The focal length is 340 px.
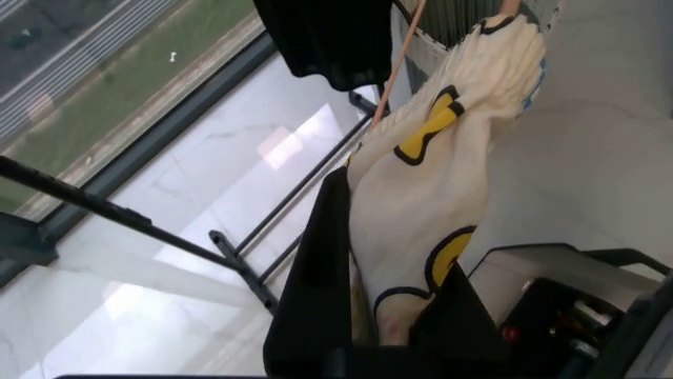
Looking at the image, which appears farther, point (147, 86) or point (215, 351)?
point (147, 86)

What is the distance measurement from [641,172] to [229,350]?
1346 mm

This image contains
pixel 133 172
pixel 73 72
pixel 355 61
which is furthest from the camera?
pixel 133 172

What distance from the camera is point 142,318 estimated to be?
1.187 metres

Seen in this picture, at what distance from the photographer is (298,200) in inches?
48.15

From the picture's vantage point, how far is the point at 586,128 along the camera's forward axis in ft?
3.586

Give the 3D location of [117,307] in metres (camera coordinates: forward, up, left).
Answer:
(1.232, -0.423, 0.772)

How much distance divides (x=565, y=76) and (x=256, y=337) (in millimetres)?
1350

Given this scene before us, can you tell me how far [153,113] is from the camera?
1.391 meters

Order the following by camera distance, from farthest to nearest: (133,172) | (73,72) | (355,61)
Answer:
(133,172), (73,72), (355,61)

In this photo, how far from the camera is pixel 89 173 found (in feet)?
4.513

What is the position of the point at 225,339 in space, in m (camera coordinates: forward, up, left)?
(1.079, -0.469, 0.334)

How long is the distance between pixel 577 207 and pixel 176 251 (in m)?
1.338

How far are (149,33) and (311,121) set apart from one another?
64.9 centimetres

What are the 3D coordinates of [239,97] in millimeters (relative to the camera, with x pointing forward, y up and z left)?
(1499, 404, 403)

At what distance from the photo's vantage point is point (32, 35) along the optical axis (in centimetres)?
102.1

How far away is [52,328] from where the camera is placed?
1.265 meters

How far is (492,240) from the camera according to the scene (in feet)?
3.392

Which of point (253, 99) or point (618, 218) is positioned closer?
point (618, 218)

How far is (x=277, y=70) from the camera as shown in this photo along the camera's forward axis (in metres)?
1.506

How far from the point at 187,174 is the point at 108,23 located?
1.890ft

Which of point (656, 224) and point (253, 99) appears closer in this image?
point (656, 224)

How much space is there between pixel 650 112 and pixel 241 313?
1.432 metres
